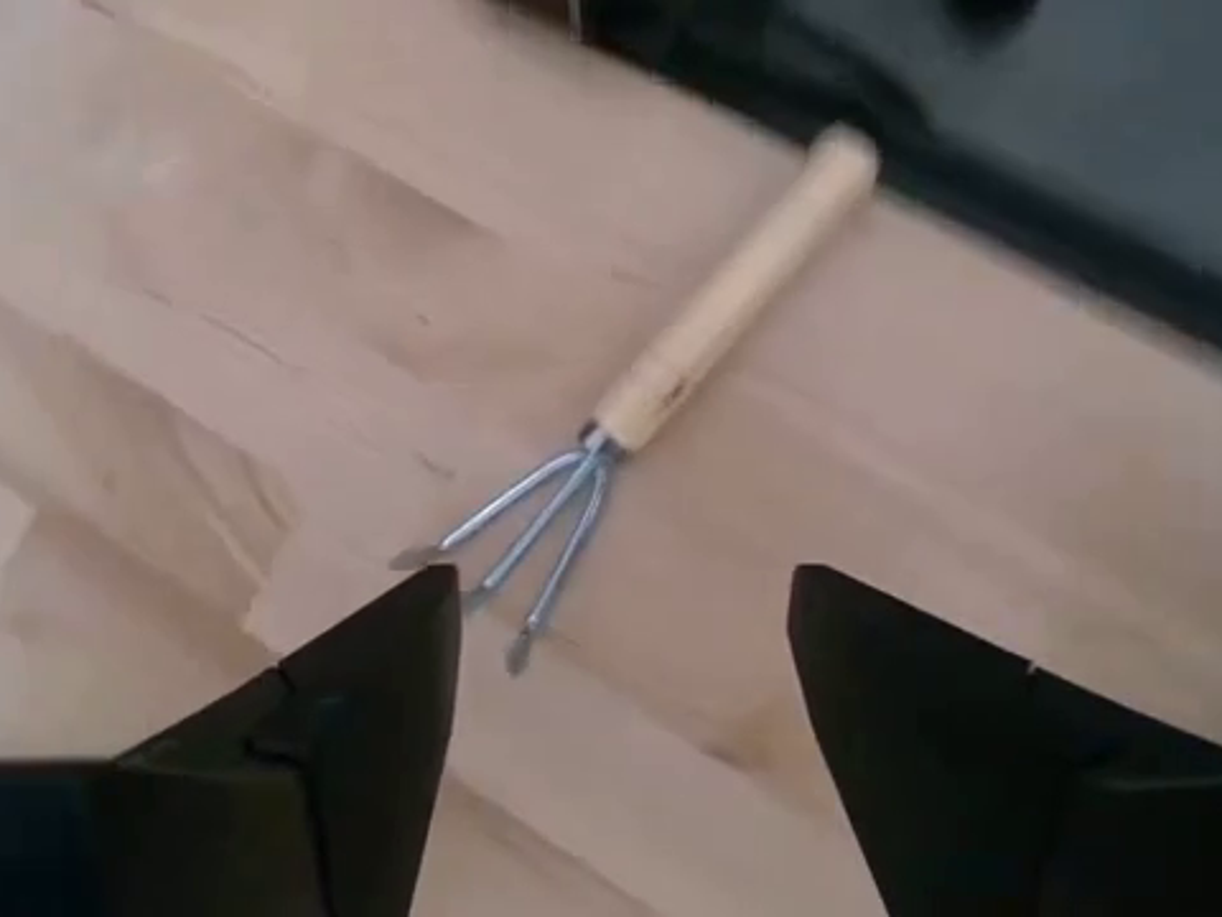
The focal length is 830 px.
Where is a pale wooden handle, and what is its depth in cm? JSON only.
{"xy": [660, 380], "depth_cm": 22.3}
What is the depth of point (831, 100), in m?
0.22
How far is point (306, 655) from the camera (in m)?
0.08
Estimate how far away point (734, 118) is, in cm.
22.2
